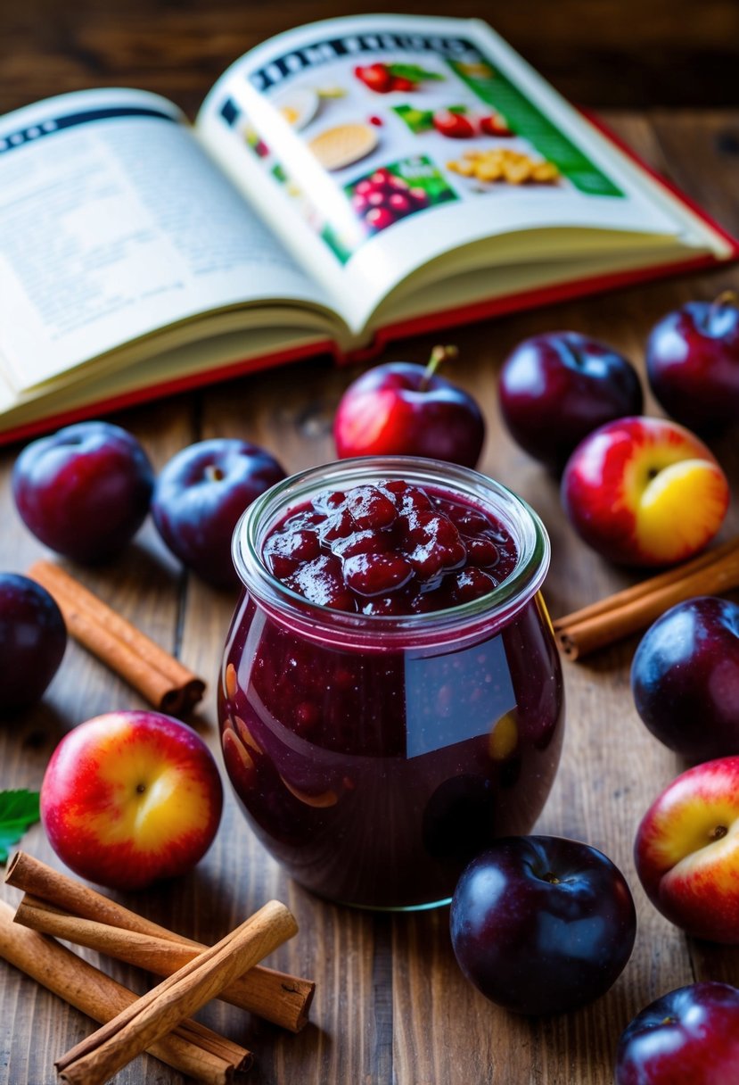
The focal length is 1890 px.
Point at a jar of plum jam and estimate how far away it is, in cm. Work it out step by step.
Pixel: (388, 675)
Endpoints: (381, 906), (398, 457)
Size in pixels = sqrt((398 - 381)^2 + (906 - 457)^2) = 449 px
True size ≈ 11.8 cm
Depth = focal length * true size / size in pixels = 1890 * 11.8 / 449 = 49.7 cm
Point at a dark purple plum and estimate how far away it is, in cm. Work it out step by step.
Pixel: (543, 923)
Endpoints: (452, 915), (634, 932)
Size in pixels = sqrt((634 - 452)^2 + (932 - 915)^2) = 183 px
True size ≈ 4.6 cm
Depth = focal length * true size / size in pixels = 1890 * 4.6 / 183 = 47.5 cm
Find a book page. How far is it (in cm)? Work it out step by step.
Pixel: (417, 154)
Endpoints: (201, 111), (694, 224)
Size in pixels = sqrt((694 - 201)^2 + (224 - 111)^2) = 506 px
True size ≈ 21.8 cm
Depth = focal length * true size / size in pixels = 1890 * 21.8 / 506 = 81.4 cm
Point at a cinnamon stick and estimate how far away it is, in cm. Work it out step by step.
Pixel: (103, 910)
Endpoints: (8, 867), (307, 1013)
Size in pixels = sqrt((307 - 8)^2 + (1013 - 867)^2) = 333 px
True size ≈ 8.8 cm
Depth = focal length * true size / size in pixels = 1890 * 8.8 / 333 = 49.9 cm
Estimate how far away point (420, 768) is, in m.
0.486
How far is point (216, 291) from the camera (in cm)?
72.5
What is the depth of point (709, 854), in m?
0.498
